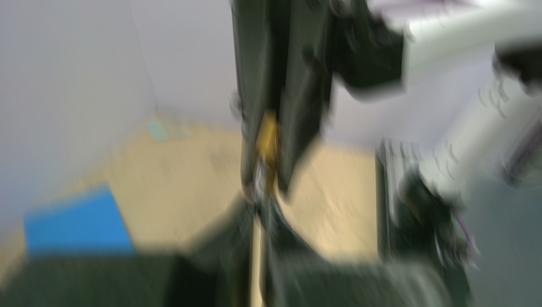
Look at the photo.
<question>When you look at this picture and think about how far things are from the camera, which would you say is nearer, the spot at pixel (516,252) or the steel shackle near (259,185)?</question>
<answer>the steel shackle near (259,185)</answer>
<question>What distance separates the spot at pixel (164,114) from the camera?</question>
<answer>~93.2 cm</answer>
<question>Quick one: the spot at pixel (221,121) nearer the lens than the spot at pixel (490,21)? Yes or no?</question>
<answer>no</answer>
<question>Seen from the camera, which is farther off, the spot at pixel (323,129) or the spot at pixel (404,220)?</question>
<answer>the spot at pixel (323,129)</answer>
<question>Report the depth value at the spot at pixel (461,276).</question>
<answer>~48.2 cm</answer>
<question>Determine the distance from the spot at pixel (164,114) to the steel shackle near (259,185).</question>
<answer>~89.6 cm</answer>
